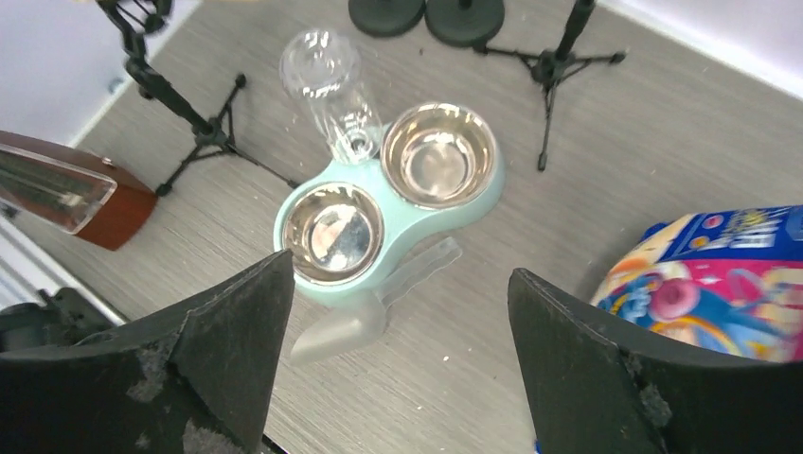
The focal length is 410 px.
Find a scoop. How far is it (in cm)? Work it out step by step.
Position in the image: (349, 328)
Edges: (300, 364), (460, 249)
Apparent size = √((460 − 300)² + (364 − 249)²) = 197 px
Real size ≈ 22.8 cm
Distance from the camera = focal length × real size ÷ apparent size = 410 × 22.8 ÷ 197 = 47.5 cm
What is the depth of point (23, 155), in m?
0.404
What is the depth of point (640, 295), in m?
0.313
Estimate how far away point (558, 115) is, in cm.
53.0
